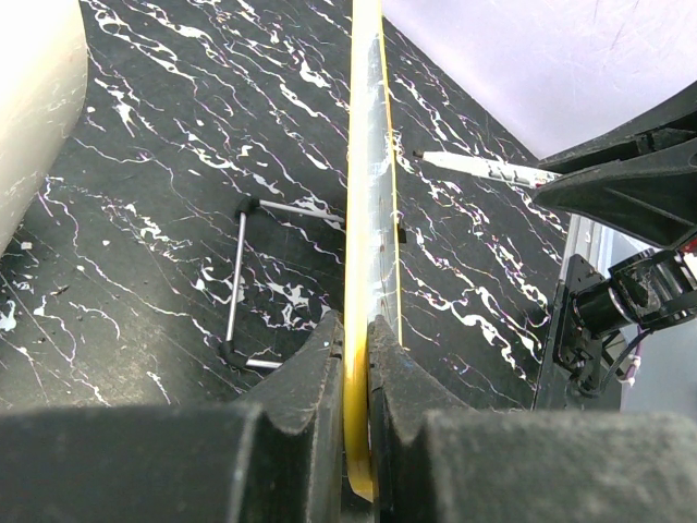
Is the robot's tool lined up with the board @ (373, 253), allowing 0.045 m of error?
yep
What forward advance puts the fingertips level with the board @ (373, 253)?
0.012 m
